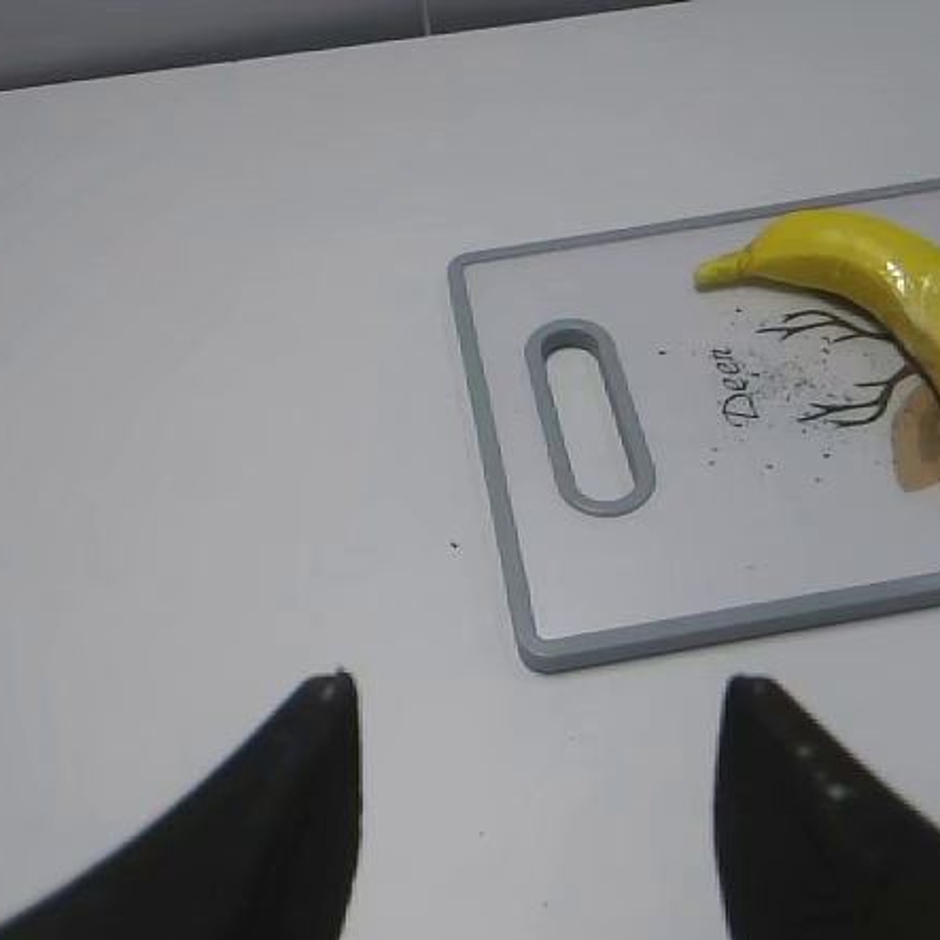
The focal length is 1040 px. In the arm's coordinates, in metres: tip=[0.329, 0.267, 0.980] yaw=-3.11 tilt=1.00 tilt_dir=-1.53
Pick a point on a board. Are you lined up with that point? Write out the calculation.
Board: pixel (803, 489)
Where the gripper would land if lowered vertically: below the image
Gap right in the image ≈ 0.106 m
Gap up in the image ≈ 0.199 m
Image right, in the arm's axes = (cos(yaw), sin(yaw)) = (cos(-3.11), sin(-3.11)) = (-1.000, -0.032)
Image up, in the arm's axes = (-sin(yaw), cos(yaw)) = (0.032, -1.000)
Move = gap right × image right + gap up × image up = 0.106 × (-1.000, -0.032) + 0.199 × (0.032, -1.000) = (-0.100, -0.202) m
New position = tip + move = (0.329, 0.267) + (-0.100, -0.202) = (0.229, 0.065) m
Distance to move = √((-0.100)² + (-0.202)²) = 0.225 m
Lined up (within 0.02 m)? 0.225 ≥ 0.02, so no
